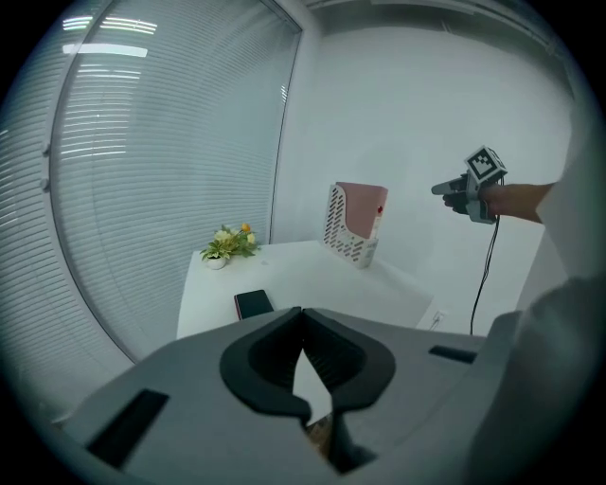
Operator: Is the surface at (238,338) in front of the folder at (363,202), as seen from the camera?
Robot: Yes
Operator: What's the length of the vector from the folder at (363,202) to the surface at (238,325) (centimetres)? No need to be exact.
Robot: Approximately 58 centimetres
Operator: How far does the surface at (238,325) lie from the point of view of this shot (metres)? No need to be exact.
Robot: Approximately 0.07 metres
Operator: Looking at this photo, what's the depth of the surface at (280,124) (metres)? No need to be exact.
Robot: Approximately 0.77 metres
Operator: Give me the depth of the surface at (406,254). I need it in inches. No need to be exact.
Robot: Approximately 26 inches
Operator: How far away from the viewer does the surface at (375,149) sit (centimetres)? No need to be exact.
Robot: Approximately 67 centimetres
